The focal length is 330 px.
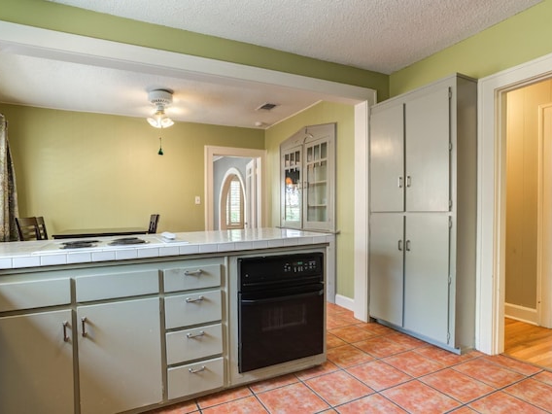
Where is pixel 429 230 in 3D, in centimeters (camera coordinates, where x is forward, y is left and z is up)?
(265, -122, -19)

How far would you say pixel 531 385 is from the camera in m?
2.09

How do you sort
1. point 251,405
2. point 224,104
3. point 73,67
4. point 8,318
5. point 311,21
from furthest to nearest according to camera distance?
point 224,104 > point 73,67 > point 311,21 > point 251,405 > point 8,318

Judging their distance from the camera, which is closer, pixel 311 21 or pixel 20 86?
pixel 311 21

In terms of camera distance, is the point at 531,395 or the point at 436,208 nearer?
the point at 531,395

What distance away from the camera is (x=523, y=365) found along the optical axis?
2341 millimetres

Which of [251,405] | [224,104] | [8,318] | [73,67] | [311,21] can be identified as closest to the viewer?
[8,318]

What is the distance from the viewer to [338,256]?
3872 millimetres

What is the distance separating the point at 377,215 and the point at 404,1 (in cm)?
172

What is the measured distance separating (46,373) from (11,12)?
2.09 meters

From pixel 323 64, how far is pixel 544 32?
1551mm

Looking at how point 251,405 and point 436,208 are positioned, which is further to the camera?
point 436,208

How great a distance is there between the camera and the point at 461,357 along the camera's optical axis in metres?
2.48

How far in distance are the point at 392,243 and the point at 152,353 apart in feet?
7.07

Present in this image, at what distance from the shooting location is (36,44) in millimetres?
1973

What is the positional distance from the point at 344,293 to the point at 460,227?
1.64m

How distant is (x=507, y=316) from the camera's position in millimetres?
3425

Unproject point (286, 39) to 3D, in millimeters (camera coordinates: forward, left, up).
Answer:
(2578, -78, 1318)

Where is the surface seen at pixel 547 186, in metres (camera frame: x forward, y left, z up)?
(3.12, -2.52, 0.19)

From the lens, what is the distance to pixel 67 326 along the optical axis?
1.58 m

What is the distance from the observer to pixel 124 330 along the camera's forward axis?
5.59 ft

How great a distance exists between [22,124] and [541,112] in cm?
574

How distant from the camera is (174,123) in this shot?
488 cm
